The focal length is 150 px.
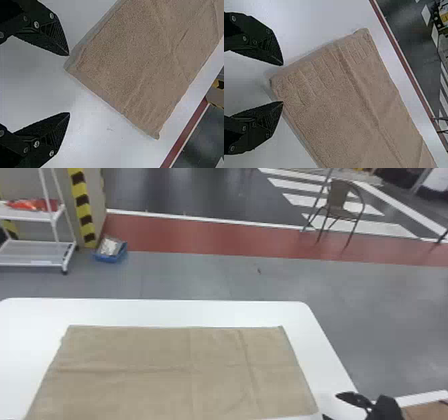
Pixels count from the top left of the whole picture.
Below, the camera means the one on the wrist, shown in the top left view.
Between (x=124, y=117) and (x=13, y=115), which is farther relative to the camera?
(x=124, y=117)

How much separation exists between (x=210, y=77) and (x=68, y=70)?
0.53 metres

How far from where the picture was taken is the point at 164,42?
0.33 m

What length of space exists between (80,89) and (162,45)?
19.9cm

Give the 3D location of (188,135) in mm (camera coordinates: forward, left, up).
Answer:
(2692, -1401, -955)

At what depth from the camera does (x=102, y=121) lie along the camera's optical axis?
12.06 inches

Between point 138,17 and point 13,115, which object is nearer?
point 13,115

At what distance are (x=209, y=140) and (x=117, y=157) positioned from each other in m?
4.29

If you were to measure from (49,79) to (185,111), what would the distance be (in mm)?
446

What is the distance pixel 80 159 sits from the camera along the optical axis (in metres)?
0.30

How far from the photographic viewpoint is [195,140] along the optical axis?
303.3cm

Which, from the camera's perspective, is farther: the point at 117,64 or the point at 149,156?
the point at 149,156

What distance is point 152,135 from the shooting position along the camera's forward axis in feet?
1.34

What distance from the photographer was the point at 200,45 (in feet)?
1.36

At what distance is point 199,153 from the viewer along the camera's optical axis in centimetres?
349.7

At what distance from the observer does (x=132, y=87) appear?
0.32 meters

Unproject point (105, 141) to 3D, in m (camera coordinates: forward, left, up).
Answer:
(0.327, 0.013, -0.122)
